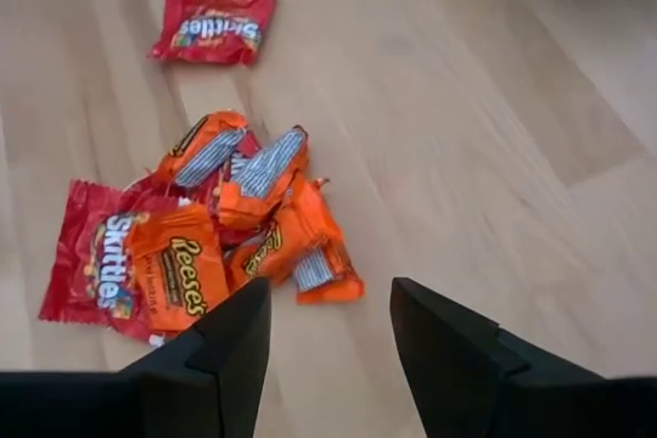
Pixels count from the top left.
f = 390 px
<question>If this photo were flipped horizontally, which side of the orange packet @ x=303, y=226 would the orange pack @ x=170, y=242 appear on, right or left?</question>
<answer>right</answer>
<question>If the orange pack were shoved straight away from the orange packet @ x=303, y=226, which way would it slide in the camera's view, right or left?</question>
<answer>left</answer>
<question>Would a line sliding down from the top of the photo reach the orange packet @ x=303, y=226 before the red shiny packet @ x=214, y=29?</question>
<answer>no</answer>
